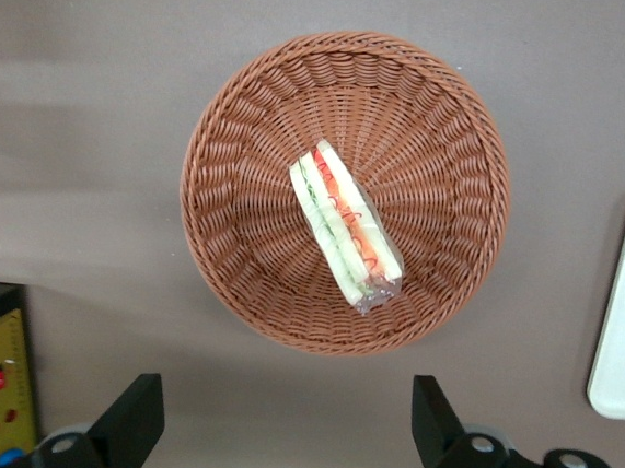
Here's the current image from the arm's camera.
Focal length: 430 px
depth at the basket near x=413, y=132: 39.8 centimeters.
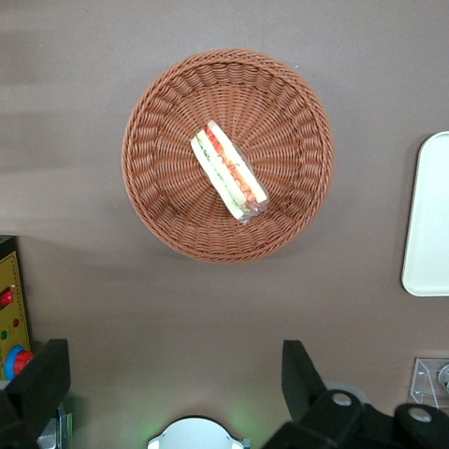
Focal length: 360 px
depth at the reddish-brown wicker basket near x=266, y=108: 51.6 centimeters.
